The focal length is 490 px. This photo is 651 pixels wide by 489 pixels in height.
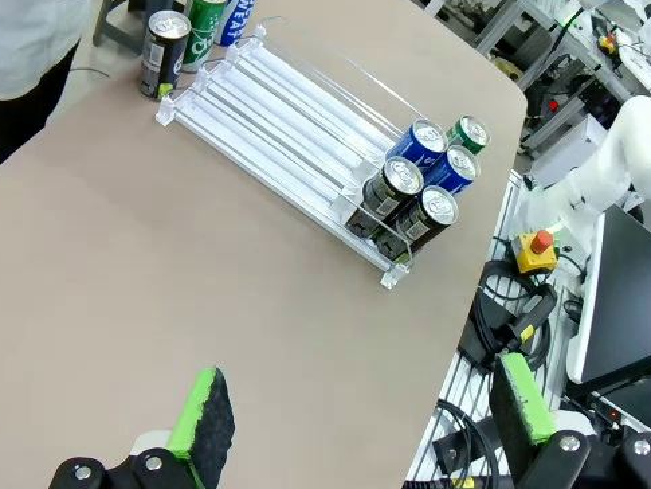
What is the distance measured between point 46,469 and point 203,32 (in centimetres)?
54.8

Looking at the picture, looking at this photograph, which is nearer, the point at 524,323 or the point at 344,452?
the point at 344,452

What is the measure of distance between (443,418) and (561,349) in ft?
1.17

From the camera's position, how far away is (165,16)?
1.707ft

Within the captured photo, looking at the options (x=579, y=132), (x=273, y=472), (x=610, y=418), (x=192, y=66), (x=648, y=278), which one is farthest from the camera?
(x=579, y=132)

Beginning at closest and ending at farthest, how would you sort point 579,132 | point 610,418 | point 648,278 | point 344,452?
point 344,452 → point 610,418 → point 648,278 → point 579,132

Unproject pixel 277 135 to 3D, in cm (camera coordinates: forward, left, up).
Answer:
(65.4, 6.6, 15.0)

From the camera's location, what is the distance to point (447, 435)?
2.392 ft

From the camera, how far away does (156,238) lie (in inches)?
20.56

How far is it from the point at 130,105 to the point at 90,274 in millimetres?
239

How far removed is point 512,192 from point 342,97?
53.5 cm

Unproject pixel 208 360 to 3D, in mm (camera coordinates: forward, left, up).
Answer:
(488, 122, -121)

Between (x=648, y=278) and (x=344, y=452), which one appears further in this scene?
(x=648, y=278)

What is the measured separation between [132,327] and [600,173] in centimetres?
87.1

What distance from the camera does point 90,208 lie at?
501mm

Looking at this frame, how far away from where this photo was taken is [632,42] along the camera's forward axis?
208.9 centimetres

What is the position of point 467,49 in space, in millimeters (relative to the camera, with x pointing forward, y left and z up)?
(1030, -330, 450)

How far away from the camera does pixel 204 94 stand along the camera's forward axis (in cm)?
63.4

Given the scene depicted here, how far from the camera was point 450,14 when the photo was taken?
9.831ft

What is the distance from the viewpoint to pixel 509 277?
95.2cm

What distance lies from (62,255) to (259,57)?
1.409 ft

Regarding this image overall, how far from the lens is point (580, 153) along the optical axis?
208.4 cm

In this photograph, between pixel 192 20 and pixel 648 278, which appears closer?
pixel 192 20
